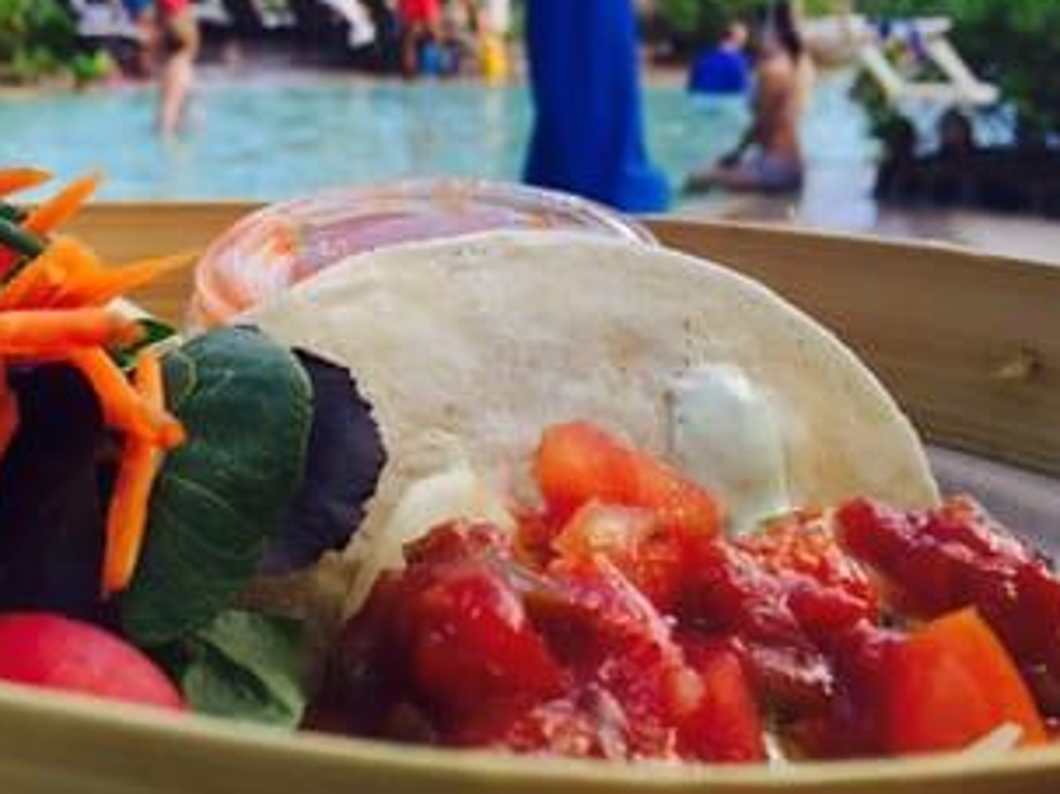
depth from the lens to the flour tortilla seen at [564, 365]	45.1 cm
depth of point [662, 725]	34.7 cm
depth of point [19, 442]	36.3 cm
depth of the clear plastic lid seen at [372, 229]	53.9 cm
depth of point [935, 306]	55.7 cm
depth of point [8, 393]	35.9 cm
